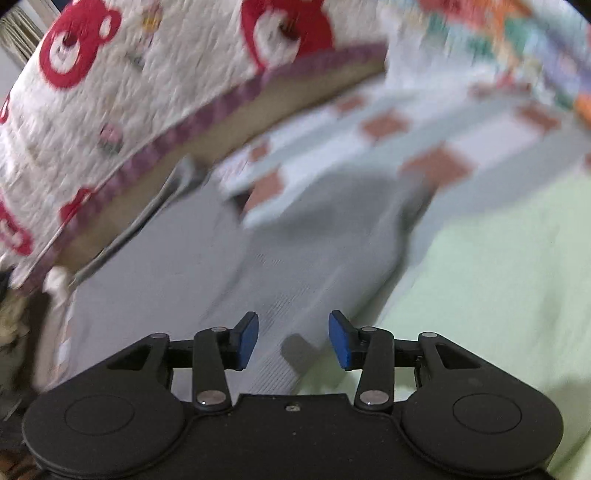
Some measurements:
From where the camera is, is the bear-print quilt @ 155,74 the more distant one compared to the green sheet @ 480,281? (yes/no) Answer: Yes
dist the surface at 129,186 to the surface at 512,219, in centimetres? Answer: 69.4
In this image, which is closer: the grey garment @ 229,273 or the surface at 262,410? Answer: surface at 262,410
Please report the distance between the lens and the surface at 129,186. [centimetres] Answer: 55.3
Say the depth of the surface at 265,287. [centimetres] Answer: 25.5
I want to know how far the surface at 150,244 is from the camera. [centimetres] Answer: 48.1
